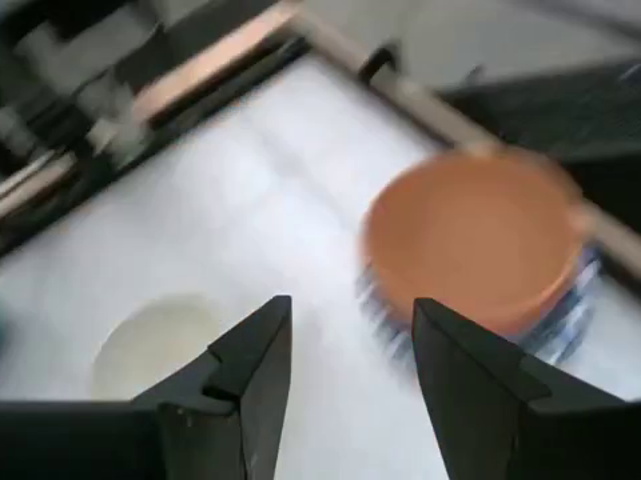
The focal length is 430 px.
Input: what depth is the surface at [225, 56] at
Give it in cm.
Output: The depth is 73.4 centimetres.
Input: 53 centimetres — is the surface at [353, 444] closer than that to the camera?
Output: Yes
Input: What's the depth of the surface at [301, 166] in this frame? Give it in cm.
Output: Close to 57.5 centimetres.
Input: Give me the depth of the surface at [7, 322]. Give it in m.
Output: 0.524 metres or so.
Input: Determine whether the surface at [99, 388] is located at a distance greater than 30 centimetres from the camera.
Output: Yes
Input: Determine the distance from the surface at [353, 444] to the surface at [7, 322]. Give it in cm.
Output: I get 45.4 centimetres.
